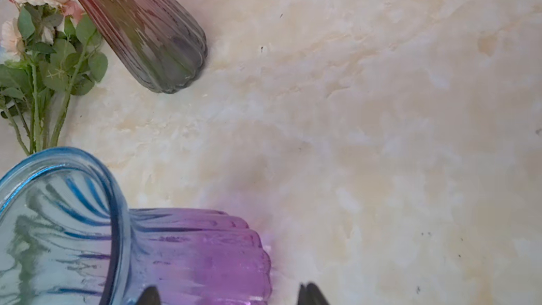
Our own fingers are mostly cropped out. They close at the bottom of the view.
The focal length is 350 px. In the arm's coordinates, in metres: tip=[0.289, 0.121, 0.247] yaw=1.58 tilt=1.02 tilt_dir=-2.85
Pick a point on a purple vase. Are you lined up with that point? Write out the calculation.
Purple vase: pixel (200, 266)
Where the gripper would land if it went straight down: (341, 303)
Offset right in the image ~ -0.070 m
Offset up in the image ~ 0.020 m
Image right, in the arm's axes = (cos(yaw), sin(yaw)) = (cos(1.58), sin(1.58)) = (-0.009, 1.000)
Image up, in the arm's axes = (-sin(yaw), cos(yaw)) = (-1.000, -0.009)
Move = offset right * image right + offset up * image up = -0.070 * (-0.009, 1.000) + 0.020 * (-1.000, -0.009) = (-0.019, -0.070) m
Target = tip + move = (0.289, 0.121) + (-0.019, -0.070) = (0.270, 0.051) m
Distance to move = sqrt((-0.019)**2 + (-0.070)**2) = 0.073 m
Lined up (within 0.02 m)? 0.073 >= 0.02, so no
